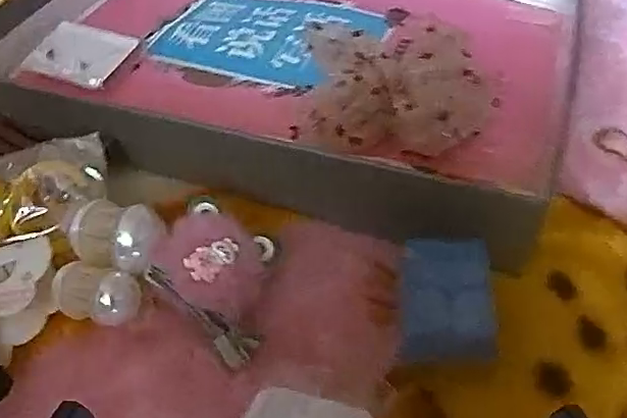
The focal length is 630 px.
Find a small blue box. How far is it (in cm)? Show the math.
Pixel: (447, 297)
Edges: (400, 302), (492, 302)
Apparent span = 492 − 400 = 92 px
True span ≈ 3.0 cm
Depth = focal length × true span ÷ apparent span = 630 × 3.0 ÷ 92 = 20.5 cm
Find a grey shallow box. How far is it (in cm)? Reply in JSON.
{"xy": [389, 200], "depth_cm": 22.4}
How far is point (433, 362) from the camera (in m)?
0.205
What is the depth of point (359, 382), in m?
0.201
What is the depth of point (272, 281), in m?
0.229
